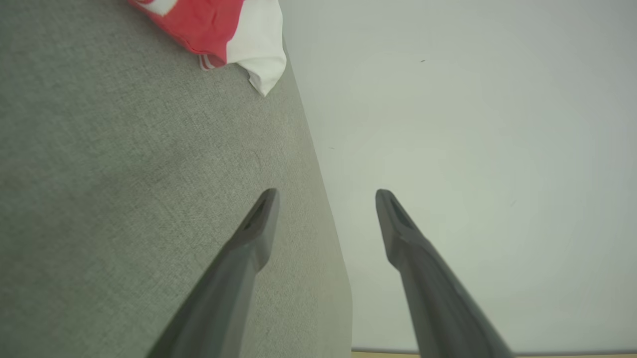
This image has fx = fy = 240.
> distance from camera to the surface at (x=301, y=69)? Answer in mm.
It's roughly 584 millimeters from the lens.
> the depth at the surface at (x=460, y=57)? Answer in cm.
The camera is 53.1 centimeters from the surface at (x=460, y=57).
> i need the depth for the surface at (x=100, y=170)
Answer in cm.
Roughly 11.1 centimeters from the viewpoint.
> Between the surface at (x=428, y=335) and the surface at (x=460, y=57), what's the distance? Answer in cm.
approx 64.3 centimeters
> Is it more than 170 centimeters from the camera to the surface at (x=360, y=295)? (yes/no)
no
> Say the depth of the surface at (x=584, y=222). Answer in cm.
The camera is 69.6 centimeters from the surface at (x=584, y=222).
